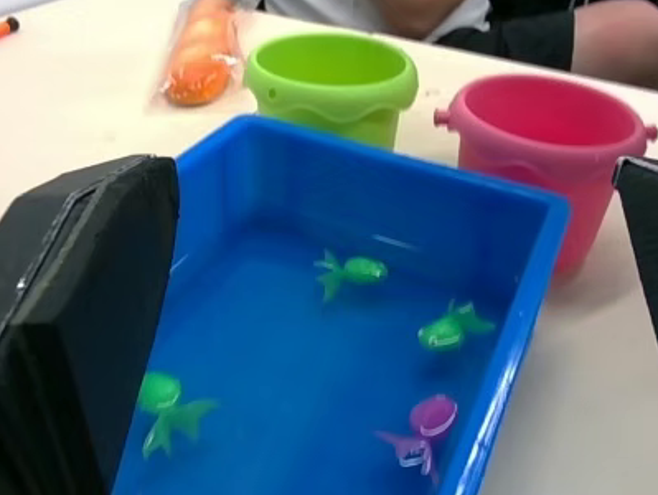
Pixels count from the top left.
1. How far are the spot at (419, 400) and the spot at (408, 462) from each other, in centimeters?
approximately 3.3 cm
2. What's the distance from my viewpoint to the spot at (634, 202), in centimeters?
approximately 9.3 cm
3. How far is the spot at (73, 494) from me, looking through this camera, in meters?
approximately 0.069 m
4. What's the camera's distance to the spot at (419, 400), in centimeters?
approximately 27.8 cm
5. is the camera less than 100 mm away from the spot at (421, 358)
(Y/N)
N
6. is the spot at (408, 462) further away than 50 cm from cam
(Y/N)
N
